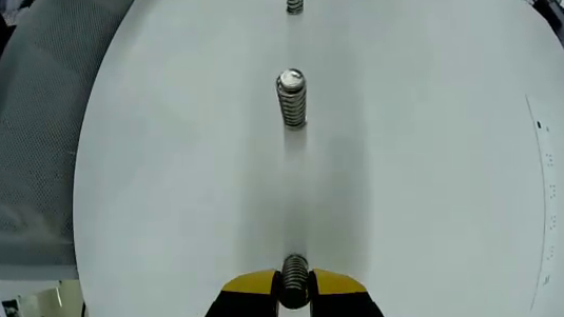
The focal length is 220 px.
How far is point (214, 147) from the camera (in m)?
0.16
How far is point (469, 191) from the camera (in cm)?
14.7
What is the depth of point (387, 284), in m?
0.14
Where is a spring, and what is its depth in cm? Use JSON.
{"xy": [292, 85], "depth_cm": 10.3}
